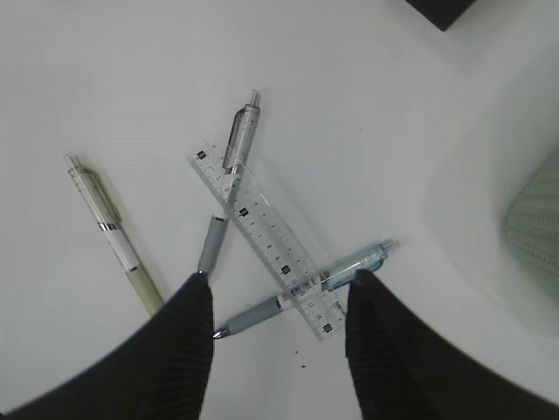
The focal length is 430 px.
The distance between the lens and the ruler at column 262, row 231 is 30.6 centimeters.
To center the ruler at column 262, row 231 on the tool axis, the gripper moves 0.7 centimeters to the left and 7.8 centimeters down.
